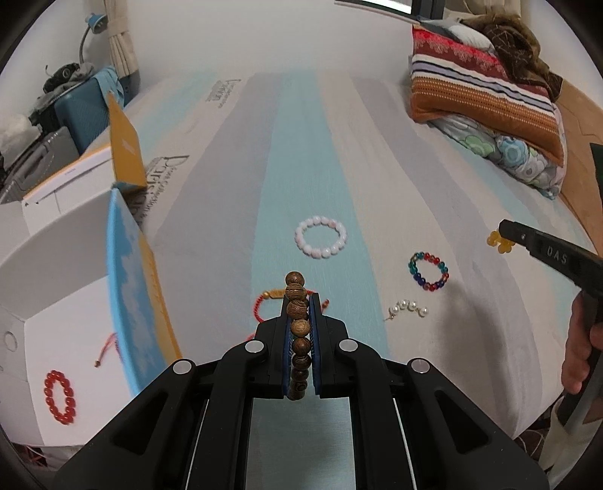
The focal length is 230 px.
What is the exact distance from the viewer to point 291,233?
0.312 metres

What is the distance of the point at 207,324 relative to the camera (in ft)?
0.747

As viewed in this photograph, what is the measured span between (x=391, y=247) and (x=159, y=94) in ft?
3.394

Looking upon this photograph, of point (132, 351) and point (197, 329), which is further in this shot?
point (197, 329)

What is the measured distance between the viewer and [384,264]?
28.8 centimetres

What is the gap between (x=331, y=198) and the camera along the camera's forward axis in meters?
0.368

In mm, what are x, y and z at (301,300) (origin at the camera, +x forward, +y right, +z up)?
(108, 1, -25)

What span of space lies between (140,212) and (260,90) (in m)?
0.652

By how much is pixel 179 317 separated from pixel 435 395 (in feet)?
0.831

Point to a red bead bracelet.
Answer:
(60, 396)

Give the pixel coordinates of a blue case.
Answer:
(83,113)

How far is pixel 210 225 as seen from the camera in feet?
1.030

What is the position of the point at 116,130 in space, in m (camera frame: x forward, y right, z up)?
(0.191, -0.226, 0.145)

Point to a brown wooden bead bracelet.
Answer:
(297, 302)

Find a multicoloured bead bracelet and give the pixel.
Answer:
[429, 271]

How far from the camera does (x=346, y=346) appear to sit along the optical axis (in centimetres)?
7.5

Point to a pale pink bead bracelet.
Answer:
(321, 236)

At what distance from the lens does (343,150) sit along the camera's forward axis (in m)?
0.478

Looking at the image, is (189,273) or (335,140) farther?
(335,140)

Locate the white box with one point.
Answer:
[57,302]

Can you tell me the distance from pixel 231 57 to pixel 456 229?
1.108 m

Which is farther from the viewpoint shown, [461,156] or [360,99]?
[360,99]

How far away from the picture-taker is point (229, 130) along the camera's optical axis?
0.522m
